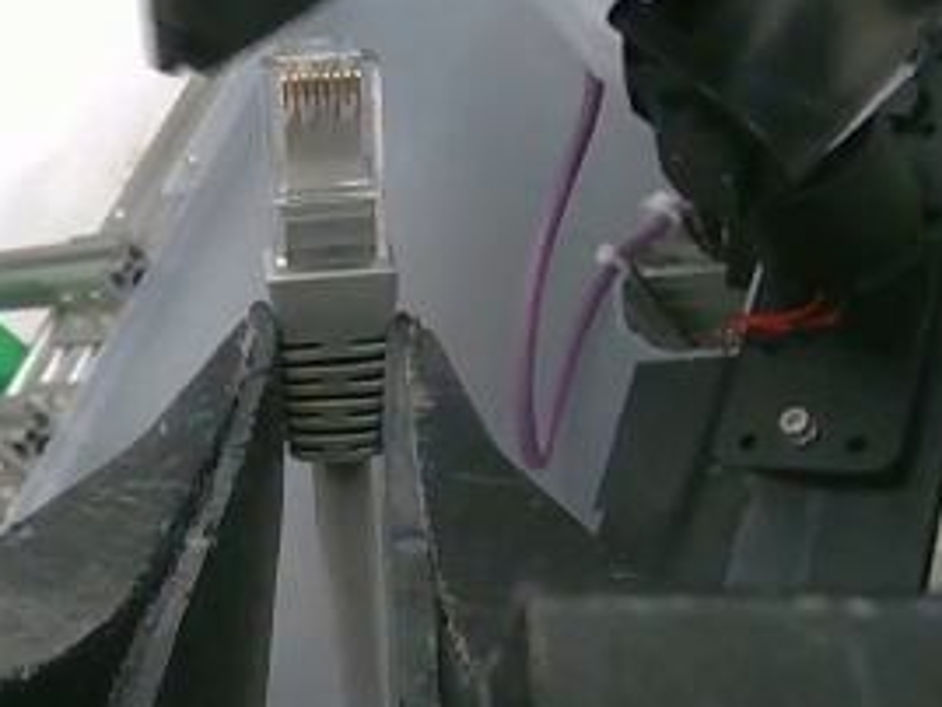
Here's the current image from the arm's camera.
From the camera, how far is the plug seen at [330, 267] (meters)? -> Approximately 0.149 m.
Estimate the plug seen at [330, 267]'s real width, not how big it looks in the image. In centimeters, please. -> About 1.3 cm across.
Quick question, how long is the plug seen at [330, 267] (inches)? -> 1.8 in end to end.
